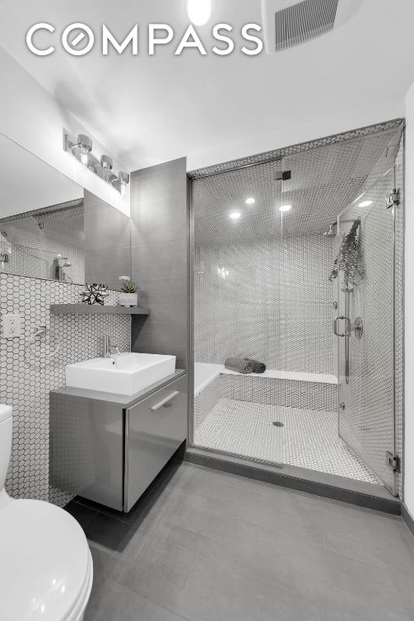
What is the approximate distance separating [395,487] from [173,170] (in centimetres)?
281

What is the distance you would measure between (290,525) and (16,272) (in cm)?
205

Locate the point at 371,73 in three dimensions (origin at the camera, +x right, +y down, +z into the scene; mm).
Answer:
(929, -1337, 1349)

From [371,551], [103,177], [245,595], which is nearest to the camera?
[245,595]

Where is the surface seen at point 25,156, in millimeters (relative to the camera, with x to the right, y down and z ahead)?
(-992, -844, 1306)

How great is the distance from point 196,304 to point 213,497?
1395mm

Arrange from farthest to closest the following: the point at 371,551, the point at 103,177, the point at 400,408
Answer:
the point at 103,177 > the point at 400,408 > the point at 371,551

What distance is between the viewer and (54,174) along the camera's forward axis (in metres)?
1.47

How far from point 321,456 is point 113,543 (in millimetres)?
1530

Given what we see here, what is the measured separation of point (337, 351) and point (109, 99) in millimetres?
2656

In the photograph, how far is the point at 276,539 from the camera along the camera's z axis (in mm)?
1282

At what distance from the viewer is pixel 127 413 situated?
3.91ft

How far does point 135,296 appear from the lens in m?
2.02

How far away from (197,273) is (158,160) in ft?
3.38

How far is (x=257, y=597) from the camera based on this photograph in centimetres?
102

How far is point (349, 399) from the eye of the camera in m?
2.11

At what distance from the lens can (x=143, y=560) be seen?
1166 millimetres

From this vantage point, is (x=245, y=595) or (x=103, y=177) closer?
(x=245, y=595)

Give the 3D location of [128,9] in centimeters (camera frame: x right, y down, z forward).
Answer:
(-36, -138, 110)

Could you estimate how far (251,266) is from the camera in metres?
2.08

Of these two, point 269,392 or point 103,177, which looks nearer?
point 103,177

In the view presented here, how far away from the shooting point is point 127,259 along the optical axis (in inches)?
83.8

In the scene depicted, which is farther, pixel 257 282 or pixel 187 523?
pixel 257 282
